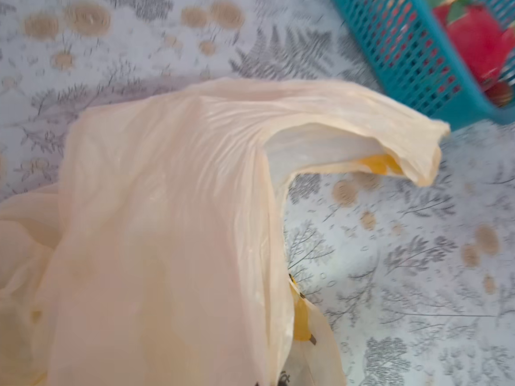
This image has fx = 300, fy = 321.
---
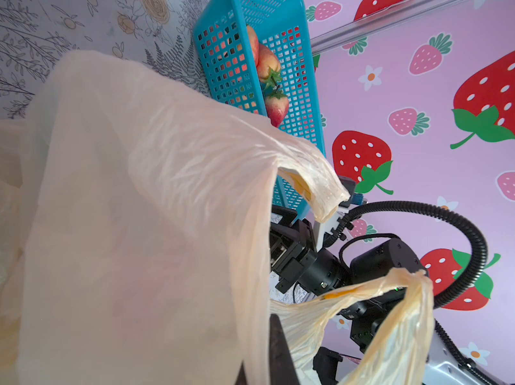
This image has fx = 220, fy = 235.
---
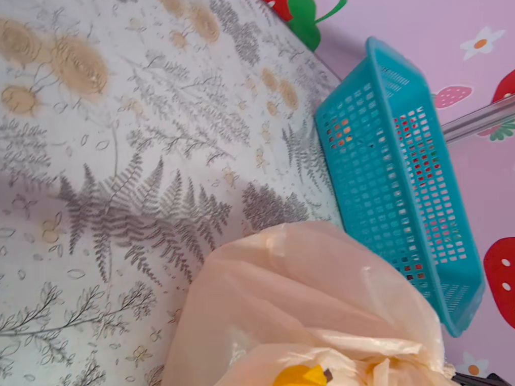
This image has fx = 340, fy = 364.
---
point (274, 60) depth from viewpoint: 48 centimetres
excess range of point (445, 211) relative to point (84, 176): 38 centimetres
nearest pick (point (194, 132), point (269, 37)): Point (194, 132)
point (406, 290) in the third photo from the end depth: 31 centimetres
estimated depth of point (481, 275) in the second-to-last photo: 52 centimetres
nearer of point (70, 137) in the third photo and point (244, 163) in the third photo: Point (70, 137) in the third photo
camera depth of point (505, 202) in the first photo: 39 centimetres
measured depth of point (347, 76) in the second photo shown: 65 centimetres
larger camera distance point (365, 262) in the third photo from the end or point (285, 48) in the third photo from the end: Point (285, 48) in the third photo from the end
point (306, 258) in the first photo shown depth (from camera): 29 centimetres
